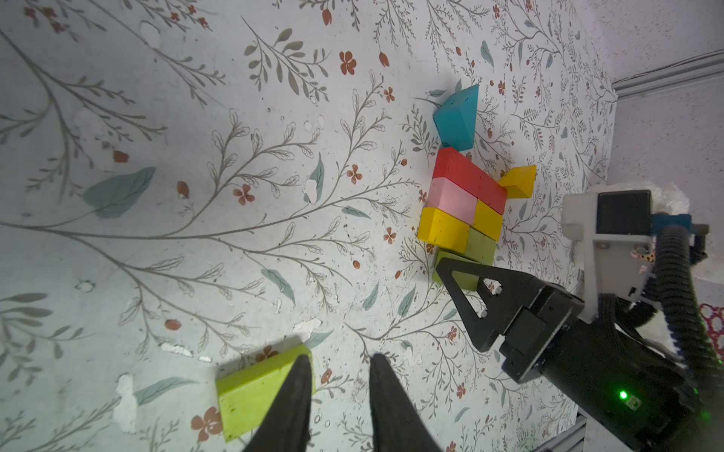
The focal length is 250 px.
1. How wide do my fingers need to spread to hold the teal triangle at x=456, y=117? [cm]
3.9 cm
2. Find the distance between the yellow triangle at x=519, y=182 and the camera. [cm]
30.0 cm
3. How far from the camera would you say the teal triangle at x=456, y=117 is? [cm]
23.3 cm
